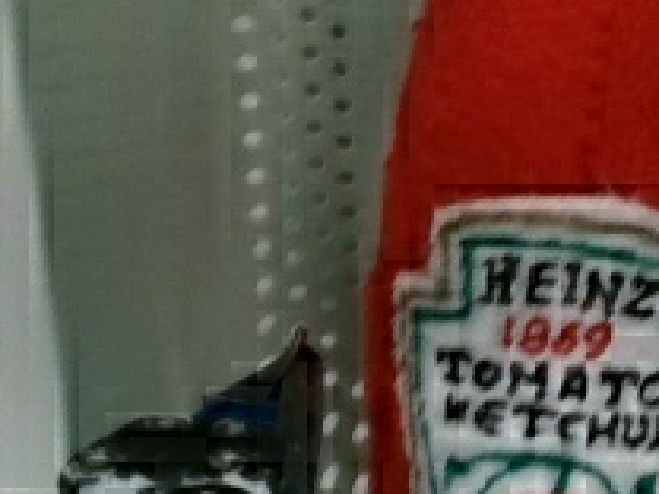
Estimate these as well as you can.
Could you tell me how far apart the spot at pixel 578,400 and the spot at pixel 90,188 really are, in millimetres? 106
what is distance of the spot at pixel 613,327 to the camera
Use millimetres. 162
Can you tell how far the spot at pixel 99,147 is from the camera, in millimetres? 203
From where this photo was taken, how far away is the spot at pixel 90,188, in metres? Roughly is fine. 0.20
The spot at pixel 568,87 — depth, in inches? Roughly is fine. 6
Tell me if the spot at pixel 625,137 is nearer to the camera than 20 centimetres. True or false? true
